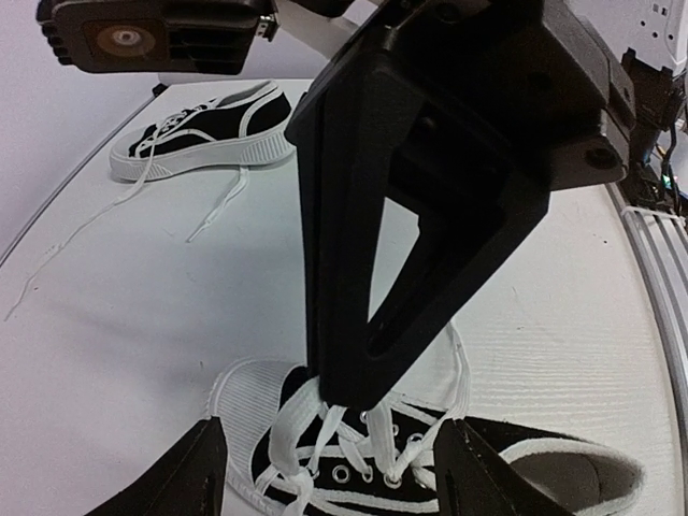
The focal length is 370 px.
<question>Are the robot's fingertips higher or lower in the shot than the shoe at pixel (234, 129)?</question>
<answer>In the shot, the robot's fingertips appear lower than the shoe at pixel (234, 129).</answer>
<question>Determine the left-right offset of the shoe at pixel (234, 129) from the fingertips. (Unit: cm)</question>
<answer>Maybe 10.6 cm left.</answer>
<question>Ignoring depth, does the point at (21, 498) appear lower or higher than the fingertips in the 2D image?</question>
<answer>The point at (21, 498) is lower in the 2D image.</answer>
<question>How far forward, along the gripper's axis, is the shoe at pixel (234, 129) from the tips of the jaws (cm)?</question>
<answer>Estimated 31.5 cm.</answer>
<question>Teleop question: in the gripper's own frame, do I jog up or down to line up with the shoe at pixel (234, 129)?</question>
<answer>Shift up.</answer>
